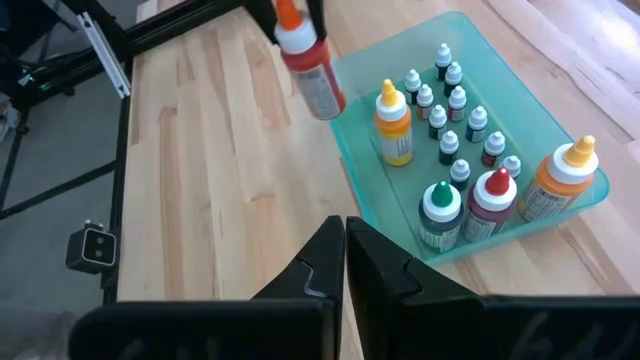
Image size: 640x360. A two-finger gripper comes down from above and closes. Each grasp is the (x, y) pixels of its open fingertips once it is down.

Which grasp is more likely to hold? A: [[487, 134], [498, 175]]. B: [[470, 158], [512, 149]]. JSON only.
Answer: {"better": "B", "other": "blocked"}

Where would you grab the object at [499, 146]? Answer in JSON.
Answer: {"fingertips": [[471, 150], [512, 159]]}

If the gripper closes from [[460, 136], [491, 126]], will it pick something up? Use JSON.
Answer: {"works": true}

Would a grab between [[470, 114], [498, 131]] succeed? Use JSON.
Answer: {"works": false, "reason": "blocked"}

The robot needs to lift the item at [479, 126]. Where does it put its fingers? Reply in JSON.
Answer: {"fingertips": [[456, 128], [495, 132]]}

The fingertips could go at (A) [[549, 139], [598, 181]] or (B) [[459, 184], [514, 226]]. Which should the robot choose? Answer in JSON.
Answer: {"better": "B", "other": "off_balance"}

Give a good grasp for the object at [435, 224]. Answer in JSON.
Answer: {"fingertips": [[479, 165], [520, 234]]}

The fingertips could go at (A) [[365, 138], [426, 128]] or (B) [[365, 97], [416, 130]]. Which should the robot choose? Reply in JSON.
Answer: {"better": "B", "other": "misses"}

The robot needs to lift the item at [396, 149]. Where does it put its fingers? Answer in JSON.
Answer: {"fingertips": [[363, 118], [421, 107]]}

